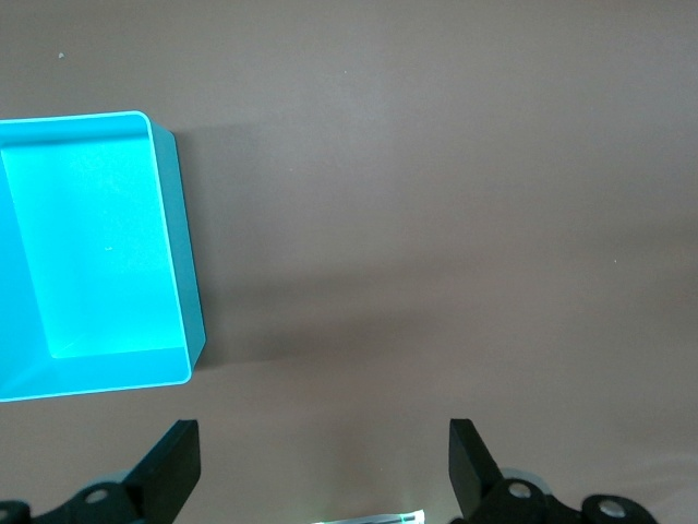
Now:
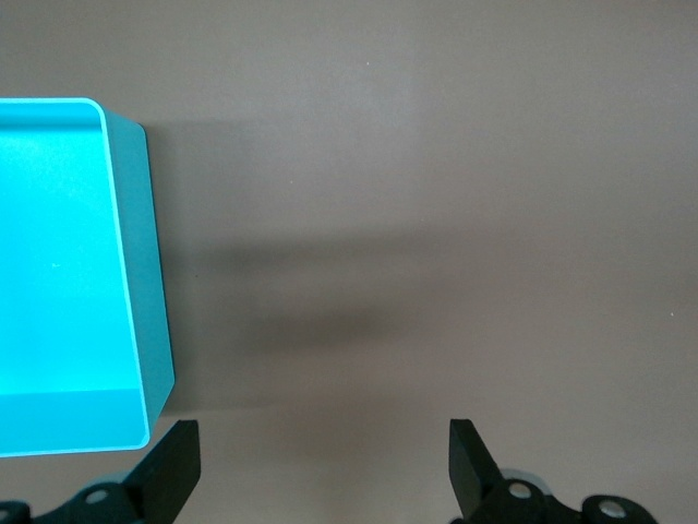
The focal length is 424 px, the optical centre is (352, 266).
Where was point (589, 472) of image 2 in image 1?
[562, 402]
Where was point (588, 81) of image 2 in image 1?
[523, 72]
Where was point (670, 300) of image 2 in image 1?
[613, 248]
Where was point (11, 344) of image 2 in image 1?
[77, 316]
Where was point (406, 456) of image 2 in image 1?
[403, 396]
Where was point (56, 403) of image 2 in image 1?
[114, 361]
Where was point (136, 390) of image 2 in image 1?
[181, 347]
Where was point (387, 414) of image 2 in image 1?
[384, 359]
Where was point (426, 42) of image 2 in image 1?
[390, 51]
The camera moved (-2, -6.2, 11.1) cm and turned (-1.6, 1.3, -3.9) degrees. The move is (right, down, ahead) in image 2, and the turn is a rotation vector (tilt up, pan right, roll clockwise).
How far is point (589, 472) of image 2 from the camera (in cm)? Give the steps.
Match in image 1: (562, 402)
Lens distortion: small
Corrected for the turn = (562, 402) rotated by (1.6, -1.3, 3.9) degrees = (539, 401)
Parallax in y = 401 − 472 = -71 px
Pixels from centre = 401 − 266 = 135 px
Depth = (focal length × move down − pixels from centre × move ahead) / parallax = (424 × (-6.2) − 135 × 11.1) / (-71) = (-2628.8 − 1498.5) / (-71) = -4127.3 / (-71) = 58.1 cm
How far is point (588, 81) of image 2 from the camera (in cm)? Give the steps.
Match in image 1: (523, 72)
Lens distortion: small
Corrected for the turn = (523, 72) rotated by (1.6, -1.3, 3.9) degrees = (527, 71)
Parallax in x = 527 − 588 = -61 px
Pixels from centre = 527 − 352 = 175 px
Depth = (focal length × move right − pixels from centre × move ahead) / parallax = (424 × (-2) − 175 × 11.1) / (-61) = (-848 − 1942.5) / (-61) = -2790.5 / (-61) = 45.7 cm
